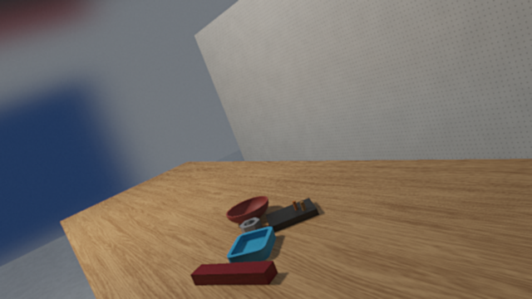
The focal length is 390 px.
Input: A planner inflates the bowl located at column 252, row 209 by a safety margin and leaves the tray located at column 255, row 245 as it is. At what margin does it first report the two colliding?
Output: 6 centimeters
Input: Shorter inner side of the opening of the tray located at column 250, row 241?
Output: 5 centimeters
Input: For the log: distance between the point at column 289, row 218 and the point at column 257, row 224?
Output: 6 centimeters
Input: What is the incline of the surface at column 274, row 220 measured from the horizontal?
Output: 1°
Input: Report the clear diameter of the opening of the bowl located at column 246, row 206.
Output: 8 centimeters
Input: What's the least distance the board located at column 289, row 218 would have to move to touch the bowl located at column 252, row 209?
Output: 1 centimeter
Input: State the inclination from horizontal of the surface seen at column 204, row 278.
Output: 88°
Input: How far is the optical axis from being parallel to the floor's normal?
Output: 80°
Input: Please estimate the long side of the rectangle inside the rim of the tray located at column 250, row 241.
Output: 6 centimeters
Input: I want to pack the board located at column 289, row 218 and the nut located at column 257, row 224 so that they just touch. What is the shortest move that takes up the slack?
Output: 1 centimeter
